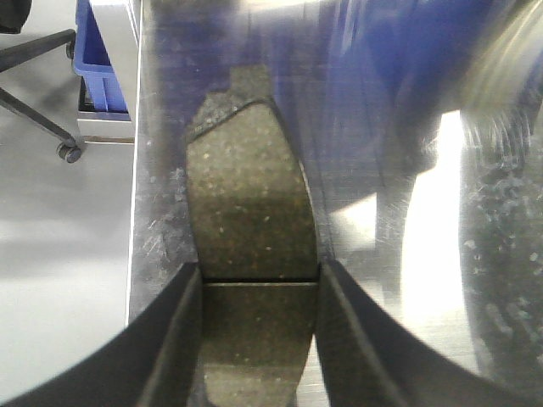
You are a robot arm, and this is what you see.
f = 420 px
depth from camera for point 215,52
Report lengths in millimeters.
around 469 millimeters
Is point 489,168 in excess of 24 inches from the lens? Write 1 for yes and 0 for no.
0
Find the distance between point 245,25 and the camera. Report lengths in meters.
around 0.488 meters
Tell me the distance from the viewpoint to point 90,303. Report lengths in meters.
around 1.087 meters
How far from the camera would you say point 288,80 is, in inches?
around 18.2 inches
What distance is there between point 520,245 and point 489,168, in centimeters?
around 8.3 centimeters
